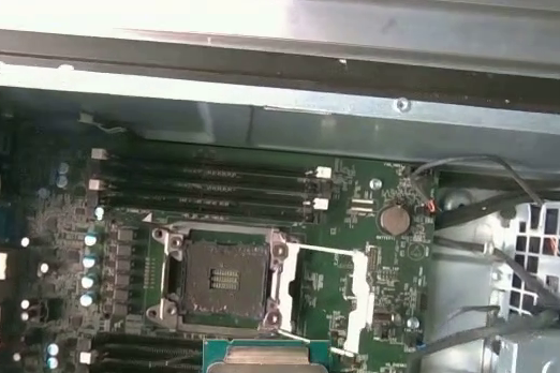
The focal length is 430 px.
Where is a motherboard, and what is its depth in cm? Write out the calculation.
Pixel: (161, 247)
Endpoints: (14, 300), (423, 328)
Apparent size = √((423 - 14)² + (328 - 300)²) = 410 px
Actual size ≈ 28.8 cm
Depth = focal length · actual size / apparent size = 430 · 28.8 / 410 = 30.2 cm
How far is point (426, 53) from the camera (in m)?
0.32
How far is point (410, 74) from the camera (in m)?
0.14
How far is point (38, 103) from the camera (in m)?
0.22
